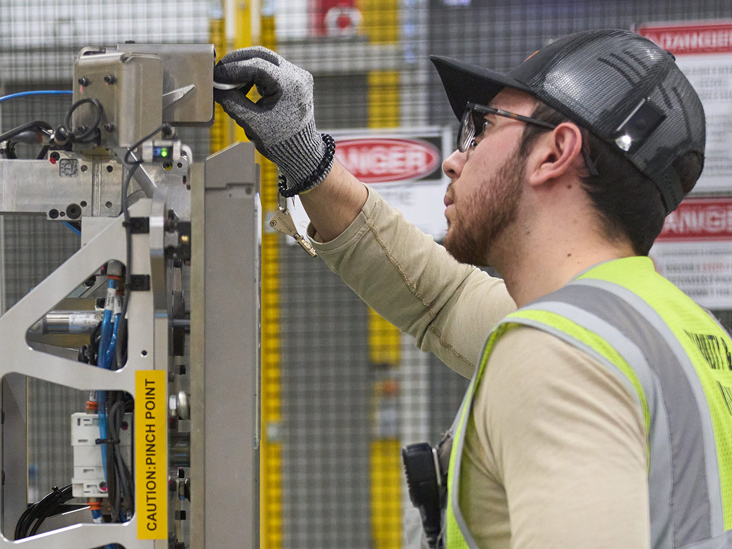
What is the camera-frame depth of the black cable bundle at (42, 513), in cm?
286.2
